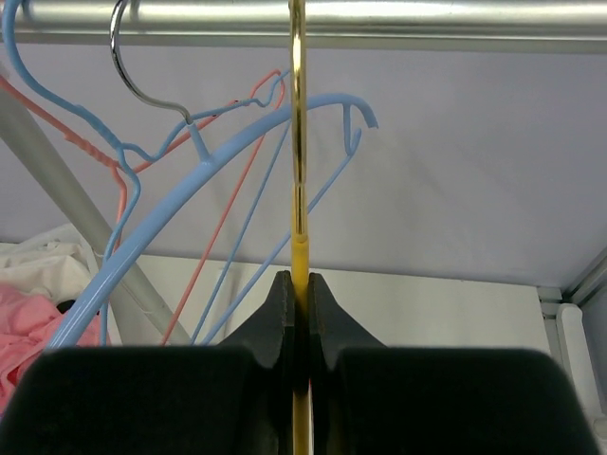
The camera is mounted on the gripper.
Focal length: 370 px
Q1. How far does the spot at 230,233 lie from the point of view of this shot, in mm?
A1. It's 650 mm away.

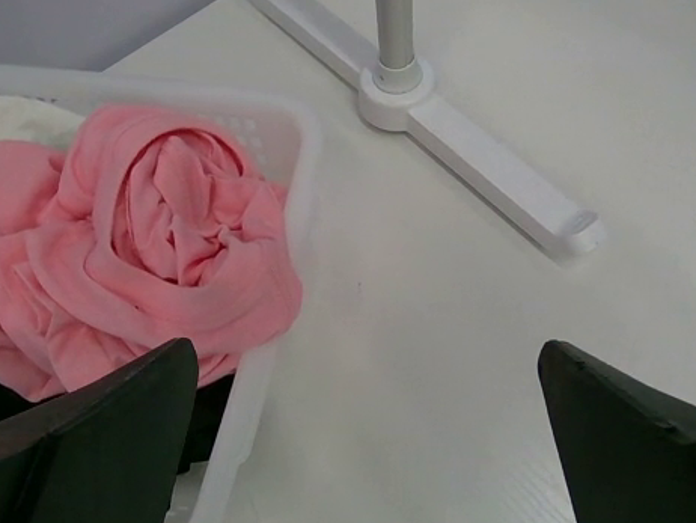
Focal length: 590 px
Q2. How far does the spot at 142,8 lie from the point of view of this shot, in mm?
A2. It's 511 mm away.

